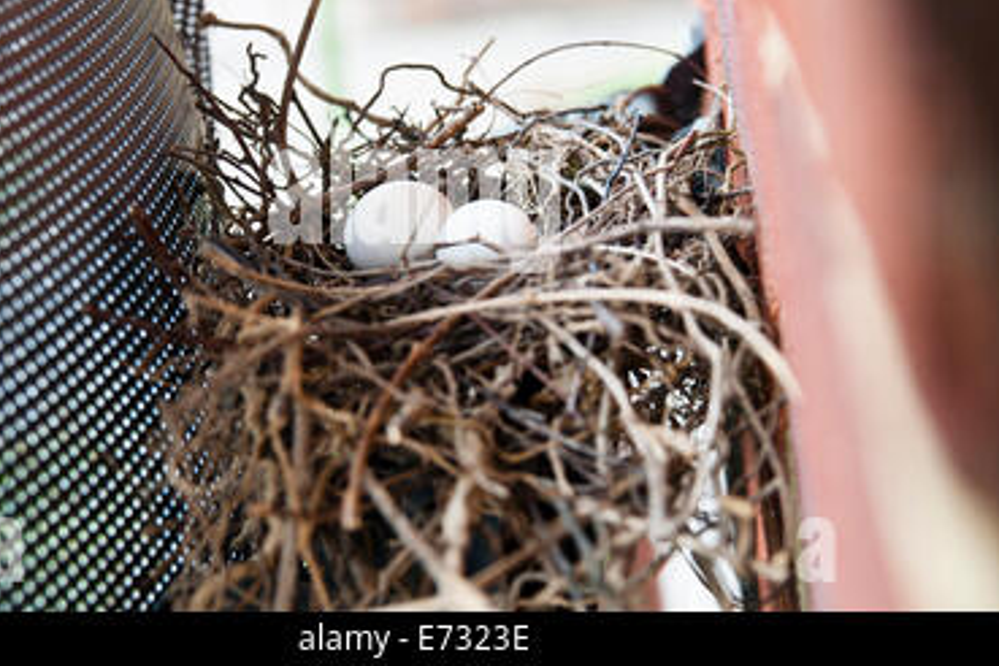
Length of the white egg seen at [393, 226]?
Around 31 millimeters long.
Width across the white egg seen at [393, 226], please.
That'd be about 22 millimeters.
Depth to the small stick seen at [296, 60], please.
The camera is 521 millimeters from the small stick seen at [296, 60].
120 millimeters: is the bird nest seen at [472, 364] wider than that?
Yes.
